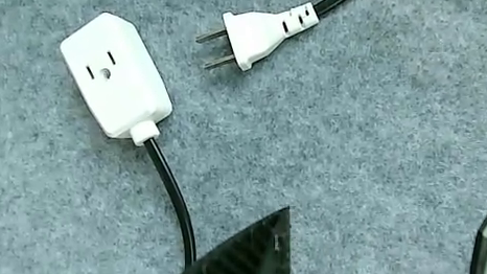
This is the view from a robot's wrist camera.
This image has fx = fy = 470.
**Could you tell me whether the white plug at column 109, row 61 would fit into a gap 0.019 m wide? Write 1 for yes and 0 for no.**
0

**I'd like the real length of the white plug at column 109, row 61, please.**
0.053 m.

